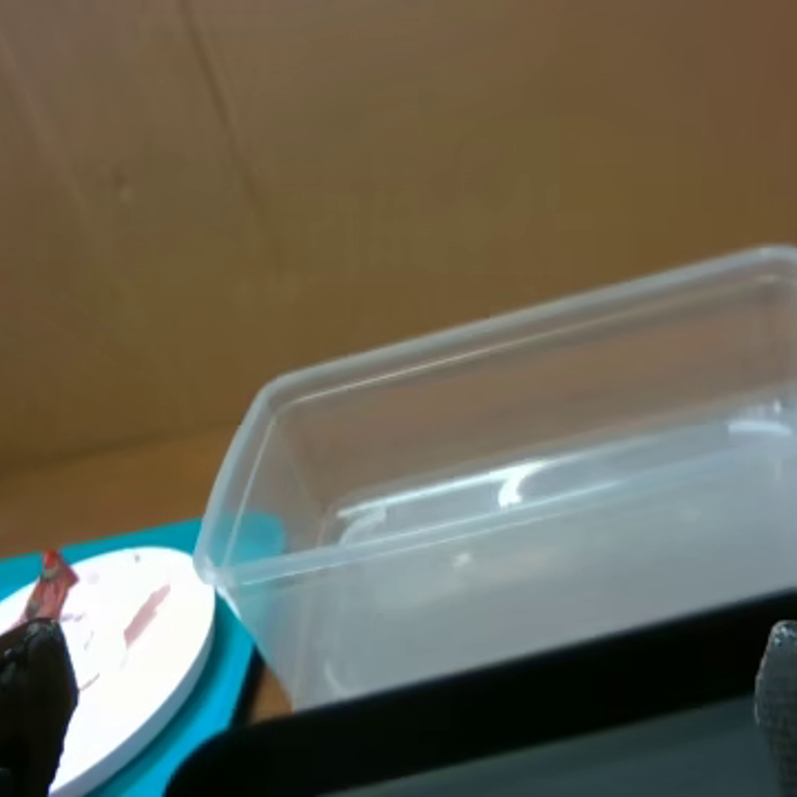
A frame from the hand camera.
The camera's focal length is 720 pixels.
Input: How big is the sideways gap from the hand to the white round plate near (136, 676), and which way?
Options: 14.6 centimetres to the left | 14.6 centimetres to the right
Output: 14.6 centimetres to the left
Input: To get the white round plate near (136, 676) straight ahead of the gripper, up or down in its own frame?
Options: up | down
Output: down
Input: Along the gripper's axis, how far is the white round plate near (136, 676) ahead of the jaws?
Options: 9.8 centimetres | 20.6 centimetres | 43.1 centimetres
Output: 20.6 centimetres
